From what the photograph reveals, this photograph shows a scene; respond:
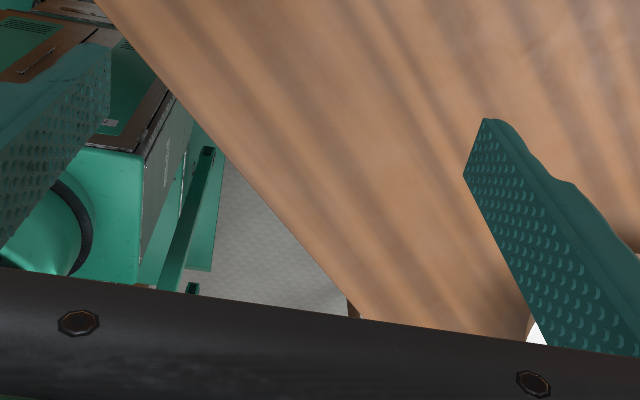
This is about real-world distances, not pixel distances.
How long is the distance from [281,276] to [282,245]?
119 millimetres

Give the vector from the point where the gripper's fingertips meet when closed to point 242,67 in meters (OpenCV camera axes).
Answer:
(-0.062, -0.090, 0.320)

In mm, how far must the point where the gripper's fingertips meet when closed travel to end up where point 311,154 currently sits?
368

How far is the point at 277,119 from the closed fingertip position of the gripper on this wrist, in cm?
35.2

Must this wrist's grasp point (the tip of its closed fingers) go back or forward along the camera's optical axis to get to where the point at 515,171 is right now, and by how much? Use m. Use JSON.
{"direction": "back", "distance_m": 0.032}

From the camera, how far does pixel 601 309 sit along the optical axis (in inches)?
4.80

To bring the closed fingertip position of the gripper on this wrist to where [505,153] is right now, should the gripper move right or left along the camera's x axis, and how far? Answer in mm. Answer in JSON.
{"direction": "right", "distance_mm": 66}

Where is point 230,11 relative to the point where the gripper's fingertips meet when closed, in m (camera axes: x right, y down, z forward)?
(-0.069, -0.132, 0.294)

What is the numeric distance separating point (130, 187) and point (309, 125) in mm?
309

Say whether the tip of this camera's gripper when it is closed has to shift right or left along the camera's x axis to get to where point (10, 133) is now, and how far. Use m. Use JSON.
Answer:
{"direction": "left", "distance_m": 0.061}

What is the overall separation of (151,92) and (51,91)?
808 millimetres

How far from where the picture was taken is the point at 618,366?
0.275 ft

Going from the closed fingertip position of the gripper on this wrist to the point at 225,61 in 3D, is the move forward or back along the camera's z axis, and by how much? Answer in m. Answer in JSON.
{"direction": "forward", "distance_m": 0.317}

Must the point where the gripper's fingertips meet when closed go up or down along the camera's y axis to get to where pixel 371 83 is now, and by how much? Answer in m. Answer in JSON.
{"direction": "up", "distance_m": 0.077}

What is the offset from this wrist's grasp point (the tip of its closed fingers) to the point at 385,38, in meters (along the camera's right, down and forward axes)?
(0.066, -0.113, 0.311)

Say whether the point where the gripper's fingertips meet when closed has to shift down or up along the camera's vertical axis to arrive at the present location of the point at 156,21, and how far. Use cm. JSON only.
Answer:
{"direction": "up", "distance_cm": 12.4}

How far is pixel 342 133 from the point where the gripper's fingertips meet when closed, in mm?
360

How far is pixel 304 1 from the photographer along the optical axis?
49.8 centimetres

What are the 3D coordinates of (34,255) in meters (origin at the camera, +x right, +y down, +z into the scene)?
(-0.322, 0.063, 0.658)

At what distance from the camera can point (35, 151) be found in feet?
0.465
